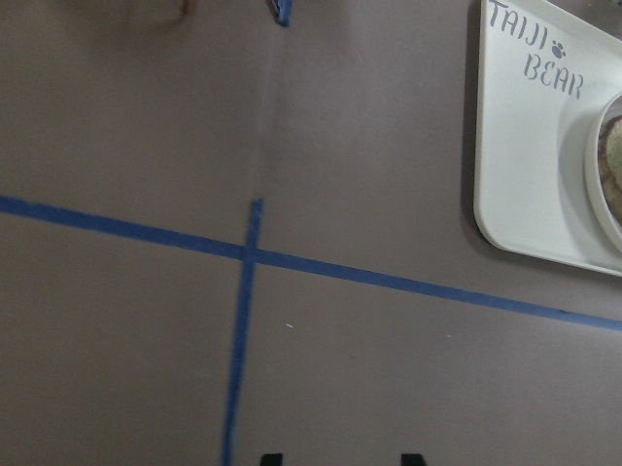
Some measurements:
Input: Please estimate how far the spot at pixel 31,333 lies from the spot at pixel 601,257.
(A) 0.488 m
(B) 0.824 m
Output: A
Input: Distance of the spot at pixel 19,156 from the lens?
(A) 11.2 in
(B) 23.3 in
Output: A
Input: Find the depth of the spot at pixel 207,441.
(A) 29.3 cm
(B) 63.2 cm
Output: A
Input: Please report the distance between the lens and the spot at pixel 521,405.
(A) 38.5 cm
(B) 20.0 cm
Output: A
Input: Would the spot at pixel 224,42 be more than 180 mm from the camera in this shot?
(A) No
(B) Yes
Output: B
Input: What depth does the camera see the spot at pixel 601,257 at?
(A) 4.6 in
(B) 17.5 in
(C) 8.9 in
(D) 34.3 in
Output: B
